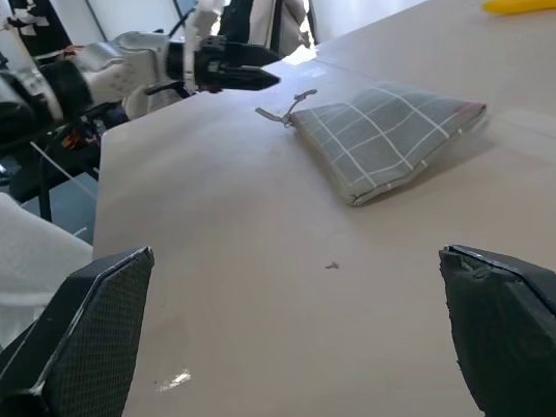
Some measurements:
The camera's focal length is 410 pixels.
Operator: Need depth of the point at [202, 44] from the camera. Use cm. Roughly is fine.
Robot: Approximately 47 cm
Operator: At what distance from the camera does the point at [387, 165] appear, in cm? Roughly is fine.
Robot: Approximately 34 cm
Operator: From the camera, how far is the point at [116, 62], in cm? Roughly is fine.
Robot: Approximately 46 cm
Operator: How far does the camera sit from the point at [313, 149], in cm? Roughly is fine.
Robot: Approximately 43 cm
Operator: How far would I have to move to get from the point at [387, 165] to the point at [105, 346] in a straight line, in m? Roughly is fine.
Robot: Approximately 0.30 m
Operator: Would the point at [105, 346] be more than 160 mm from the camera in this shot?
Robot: No
